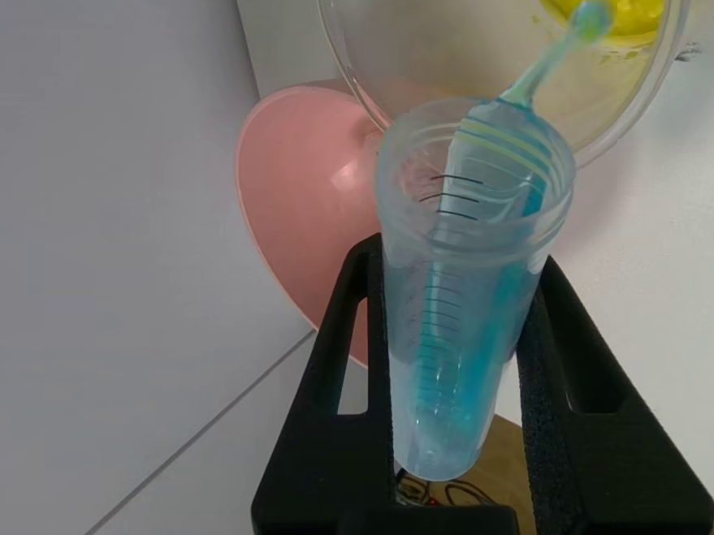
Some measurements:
the tube at x=465, y=325 depth from viewpoint ... 10.1 cm.
far object the spot at x=627, y=42 vs the spot at x=34, y=28 ... The spot at x=34, y=28.
spatial distance the tube at x=465, y=325 to the spot at x=104, y=92 ... 23.4 cm.
the spot at x=273, y=127 or the spot at x=19, y=423 nearer camera ... The spot at x=273, y=127.
estimated depth of the spot at x=104, y=92 ... 26.2 cm.
the spot at x=273, y=127 to the spot at x=19, y=423 straight line ... 20.1 cm.
true distance the spot at x=627, y=42 to the spot at x=552, y=8 ... 3.0 cm.
